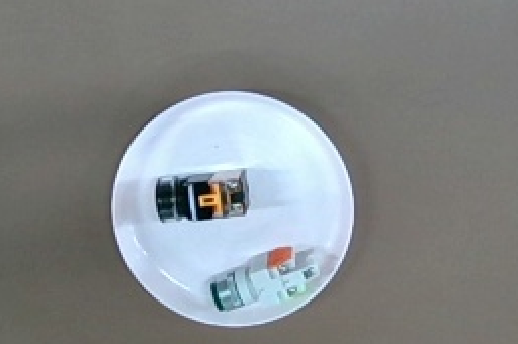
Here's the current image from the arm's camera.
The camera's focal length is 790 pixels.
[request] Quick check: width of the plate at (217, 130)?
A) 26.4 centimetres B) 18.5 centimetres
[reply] B)
